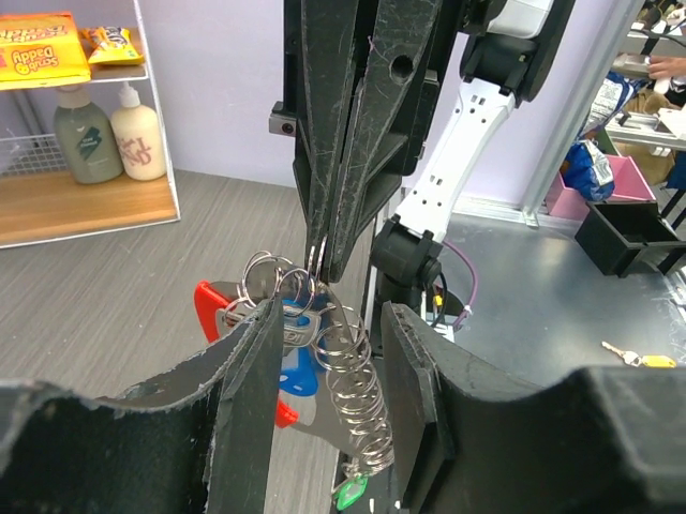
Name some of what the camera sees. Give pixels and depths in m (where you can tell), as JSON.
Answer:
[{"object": "yellow pack", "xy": [43, 48], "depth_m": 0.489}, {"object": "red clip", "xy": [210, 305]}, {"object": "chain", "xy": [354, 391]}, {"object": "keyring", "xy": [281, 287]}]

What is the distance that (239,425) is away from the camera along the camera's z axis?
0.08 meters

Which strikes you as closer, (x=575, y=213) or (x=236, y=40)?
(x=236, y=40)

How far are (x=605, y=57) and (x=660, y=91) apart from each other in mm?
840

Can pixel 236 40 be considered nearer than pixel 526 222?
Yes

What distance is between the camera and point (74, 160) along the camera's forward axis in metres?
0.72

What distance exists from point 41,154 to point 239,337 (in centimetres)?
92.2

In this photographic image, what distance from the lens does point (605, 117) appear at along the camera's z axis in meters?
0.75

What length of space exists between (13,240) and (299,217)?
45.1 centimetres

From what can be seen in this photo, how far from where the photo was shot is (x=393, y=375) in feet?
0.38

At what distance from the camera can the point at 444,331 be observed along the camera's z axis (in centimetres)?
60.3

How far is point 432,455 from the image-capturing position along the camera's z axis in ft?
0.24

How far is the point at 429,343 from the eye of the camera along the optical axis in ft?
0.33

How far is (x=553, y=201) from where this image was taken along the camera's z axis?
2.705 ft

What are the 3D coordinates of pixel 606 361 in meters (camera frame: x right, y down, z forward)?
(0.371, 0.144, 0.589)

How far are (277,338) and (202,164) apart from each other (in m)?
0.81

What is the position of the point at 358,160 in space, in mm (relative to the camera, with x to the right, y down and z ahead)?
(5, -36, 152)

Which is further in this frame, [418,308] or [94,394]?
[418,308]
